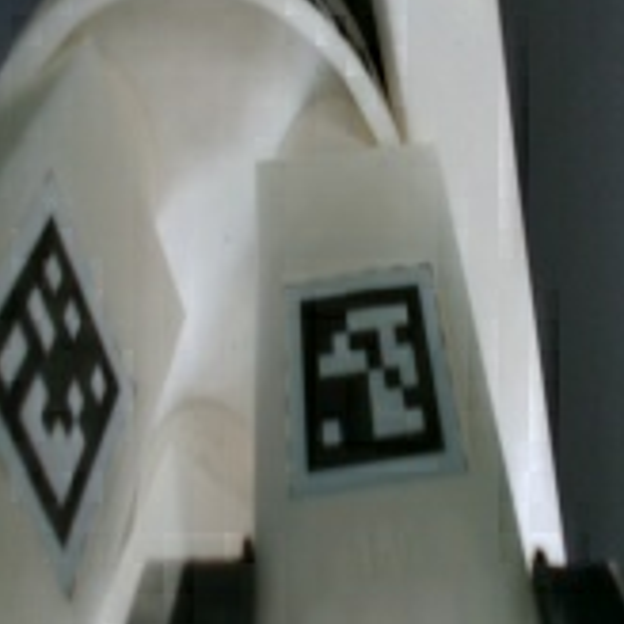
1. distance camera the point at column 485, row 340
About 13.3 cm.
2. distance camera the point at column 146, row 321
About 15.0 cm.
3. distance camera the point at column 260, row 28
About 14.0 cm.
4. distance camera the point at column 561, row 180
About 15.9 cm.
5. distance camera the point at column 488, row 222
About 12.5 cm.
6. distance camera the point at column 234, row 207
About 15.4 cm.
